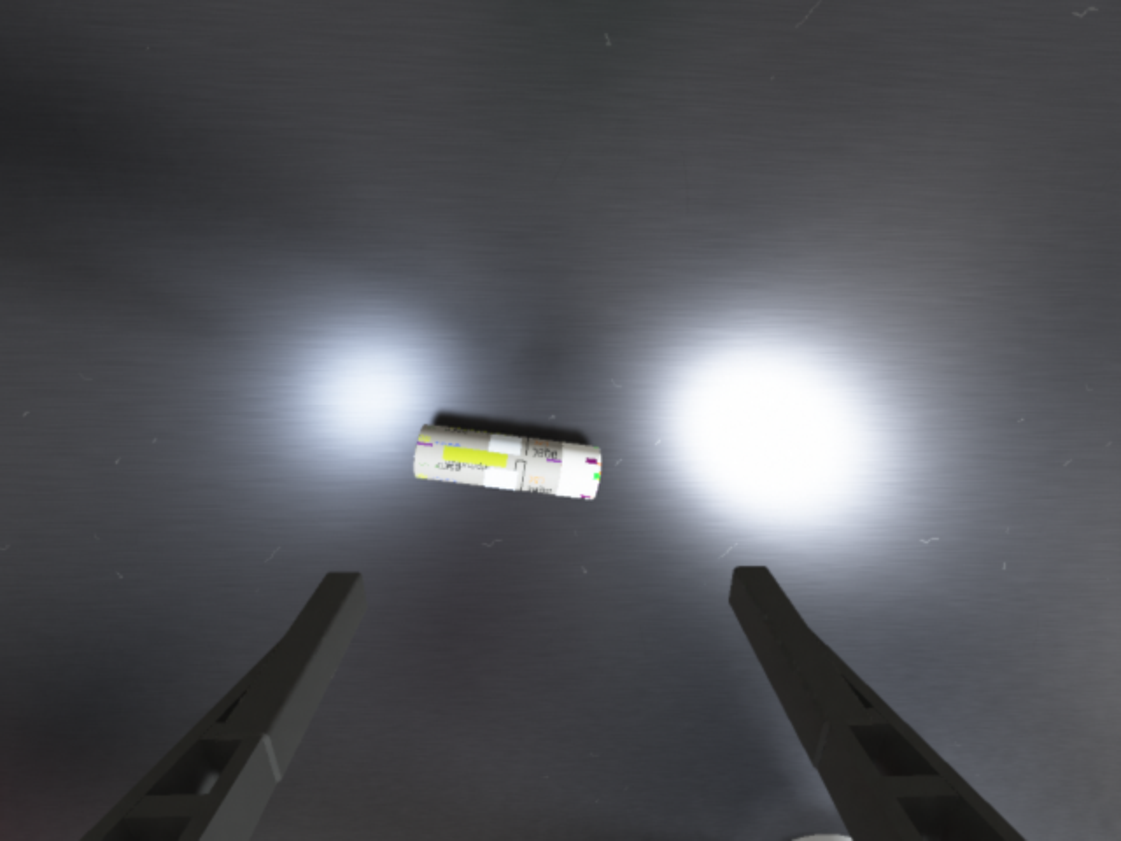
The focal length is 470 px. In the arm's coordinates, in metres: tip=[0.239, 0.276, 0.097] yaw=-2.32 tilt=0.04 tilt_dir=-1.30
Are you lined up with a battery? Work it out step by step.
Battery: at (507, 461)
Spot straight below the gripper: (542, 430)
Error right in the picture ≈ -0.014 m
Error up in the picture ≈ -0.006 m
Picture right, in the arm's axes = (cos(yaw), sin(yaw)) = (cos(-2.32), sin(-2.32)) = (-0.681, -0.732)
Picture up, in the arm's axes = (-sin(yaw), cos(yaw)) = (0.732, -0.681)
Move = error right * picture right + error up * picture up = -0.014 * (-0.681, -0.732) + (-0.006) * (0.732, -0.681) = (0.005, 0.014) m
Target = tip + move = (0.239, 0.276) + (0.005, 0.014) = (0.244, 0.290) m
Distance to move = sqrt(0.005^2 + 0.014^2) = 0.015 m
Lined up (within 0.02 m)? 0.015 < 0.02, so yes
